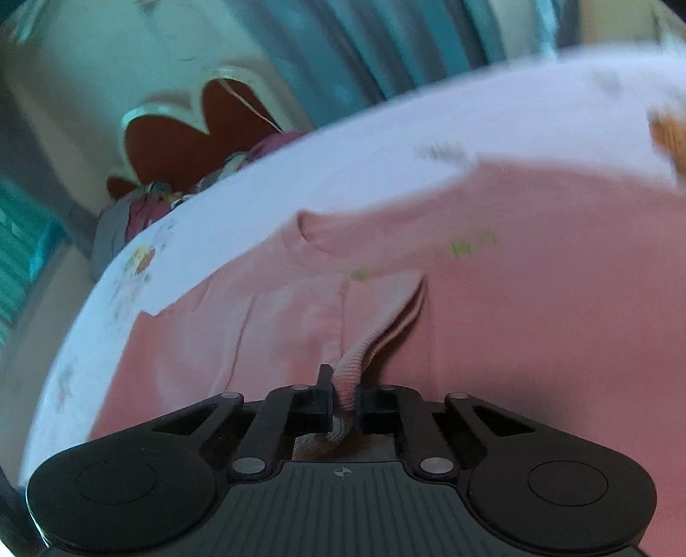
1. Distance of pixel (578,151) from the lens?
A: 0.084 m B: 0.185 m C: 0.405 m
B
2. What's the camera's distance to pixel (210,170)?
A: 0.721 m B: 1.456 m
B
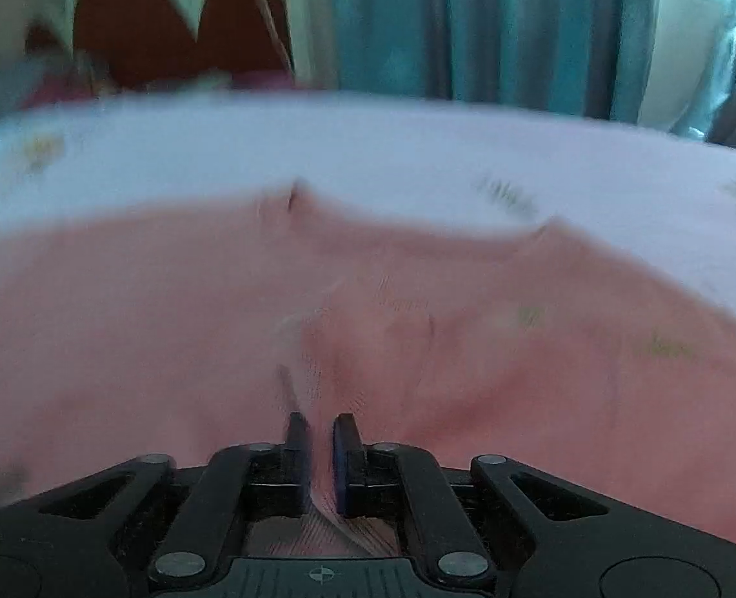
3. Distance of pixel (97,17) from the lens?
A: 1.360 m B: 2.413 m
A
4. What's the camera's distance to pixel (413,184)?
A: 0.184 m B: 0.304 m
B
